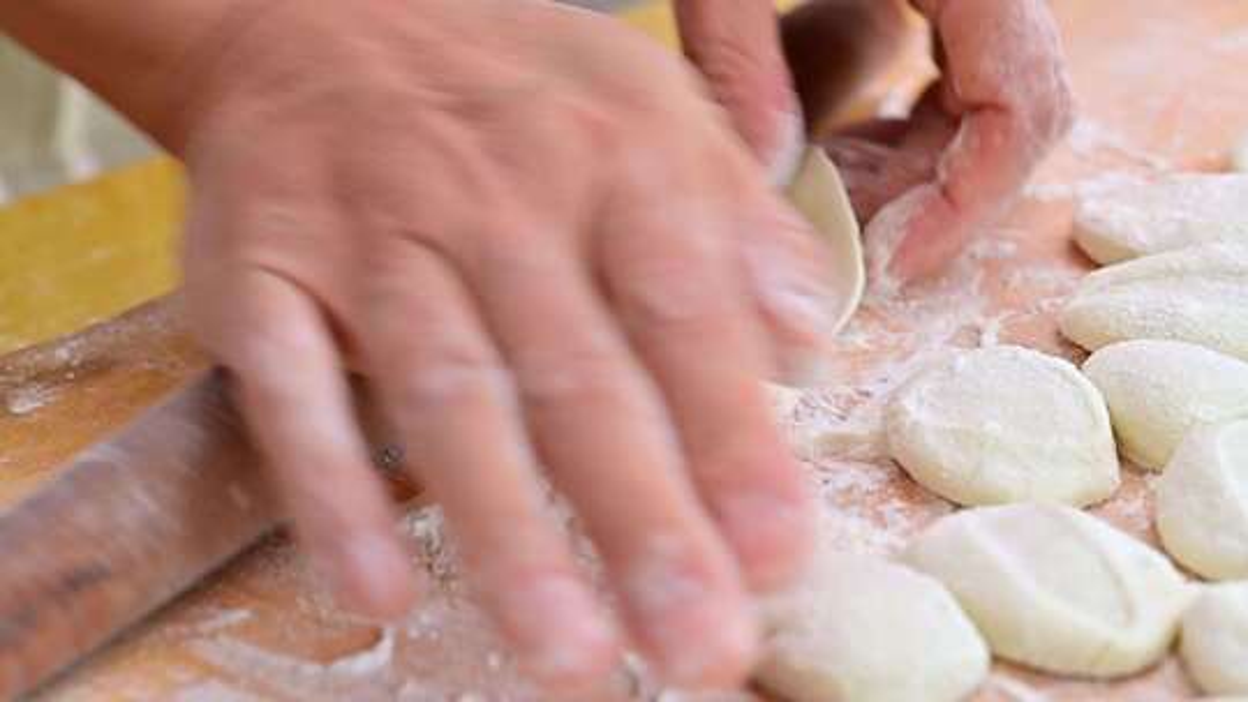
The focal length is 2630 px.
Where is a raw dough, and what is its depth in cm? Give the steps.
Position in the image: (1057, 587)
Endpoints: (916, 539), (1175, 629)
Span in pixels = sqrt((1175 - 916)**2 + (629 - 539)**2) = 274 px
Real span ~ 4.3 cm
Distance = focal length * real span / span in pixels = 2630 * 4.3 / 274 = 41.3 cm
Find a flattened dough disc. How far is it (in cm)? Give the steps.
Position in the image: (833, 227)
Endpoints: (812, 146), (851, 315)
Span in pixels = sqrt((851 - 812)**2 + (315 - 146)**2) = 173 px
Real span ~ 3.5 cm
Distance = focal length * real span / span in pixels = 2630 * 3.5 / 173 = 53.2 cm
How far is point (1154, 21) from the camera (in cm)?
67.4
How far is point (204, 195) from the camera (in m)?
0.427
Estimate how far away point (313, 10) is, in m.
0.443
